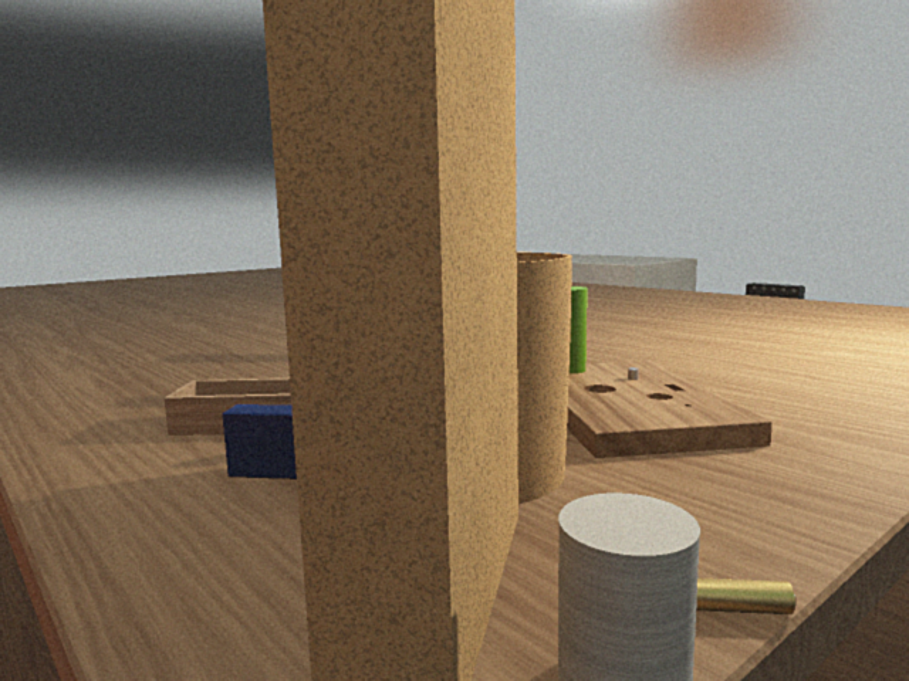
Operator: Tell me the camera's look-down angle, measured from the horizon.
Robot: 11°
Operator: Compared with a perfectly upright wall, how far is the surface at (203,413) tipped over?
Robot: 0°
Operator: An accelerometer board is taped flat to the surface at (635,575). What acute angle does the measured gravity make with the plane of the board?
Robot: 0°
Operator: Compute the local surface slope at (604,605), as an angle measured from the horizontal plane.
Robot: 90°
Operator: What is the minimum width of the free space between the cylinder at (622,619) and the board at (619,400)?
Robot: 16 centimetres
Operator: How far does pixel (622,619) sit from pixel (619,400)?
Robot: 27 centimetres
